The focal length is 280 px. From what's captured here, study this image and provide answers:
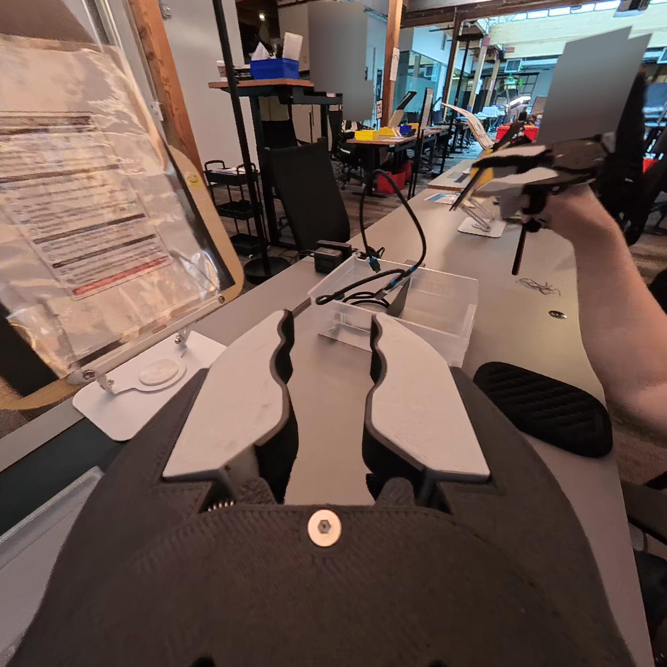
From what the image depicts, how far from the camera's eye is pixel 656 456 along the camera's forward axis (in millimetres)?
1102

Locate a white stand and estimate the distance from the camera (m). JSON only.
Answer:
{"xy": [95, 411], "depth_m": 0.436}

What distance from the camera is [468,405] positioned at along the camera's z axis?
0.08 meters

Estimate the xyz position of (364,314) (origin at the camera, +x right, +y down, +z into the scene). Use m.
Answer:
(0.054, -0.033, 0.495)

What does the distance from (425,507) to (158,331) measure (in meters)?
0.40

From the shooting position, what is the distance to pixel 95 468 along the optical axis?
0.880 feet

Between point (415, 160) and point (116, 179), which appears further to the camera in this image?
point (415, 160)

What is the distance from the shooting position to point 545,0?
4.27 m

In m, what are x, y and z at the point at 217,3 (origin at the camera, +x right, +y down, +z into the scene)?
(-0.575, -1.642, 1.393)

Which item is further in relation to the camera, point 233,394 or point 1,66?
point 1,66

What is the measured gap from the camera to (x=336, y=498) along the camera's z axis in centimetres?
34.2

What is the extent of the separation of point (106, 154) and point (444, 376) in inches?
17.70

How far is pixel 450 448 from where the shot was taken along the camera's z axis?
0.221ft

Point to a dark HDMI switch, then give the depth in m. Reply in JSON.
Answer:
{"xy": [400, 301], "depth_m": 0.605}

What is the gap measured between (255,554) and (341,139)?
5117mm

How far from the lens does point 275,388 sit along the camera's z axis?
0.278 feet

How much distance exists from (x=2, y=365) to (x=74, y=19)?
43.3 cm

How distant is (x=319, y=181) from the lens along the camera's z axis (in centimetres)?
115.7

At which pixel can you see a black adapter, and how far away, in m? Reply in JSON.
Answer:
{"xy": [330, 254], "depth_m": 0.776}

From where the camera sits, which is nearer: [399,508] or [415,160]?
[399,508]

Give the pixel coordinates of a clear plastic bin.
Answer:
(426,334)
